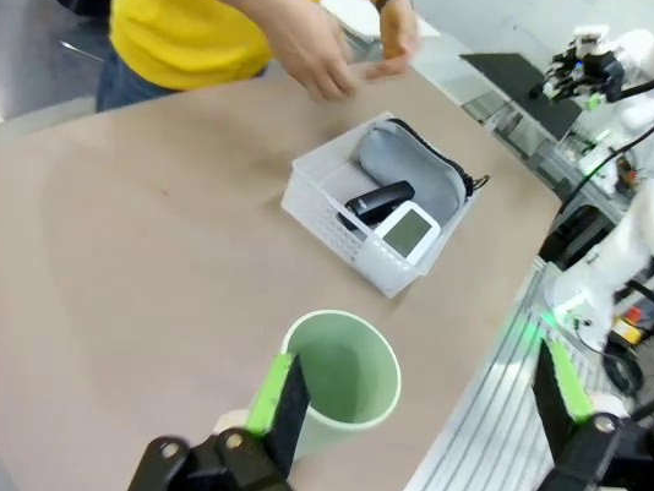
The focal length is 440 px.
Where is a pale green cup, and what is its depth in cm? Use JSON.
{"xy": [349, 361], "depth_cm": 34.3}
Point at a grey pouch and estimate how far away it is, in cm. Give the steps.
Pixel: (392, 153)
Opposite edges: (368, 135), (465, 201)
Span in pixels = √((465 − 368)² + (201 − 135)²) = 117 px
Physical span ≈ 18.8 cm
Depth = focal length × physical span ÷ span in pixels = 440 × 18.8 ÷ 117 = 70.7 cm
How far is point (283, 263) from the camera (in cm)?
52.5
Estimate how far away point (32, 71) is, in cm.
146.3
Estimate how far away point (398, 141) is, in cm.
69.9
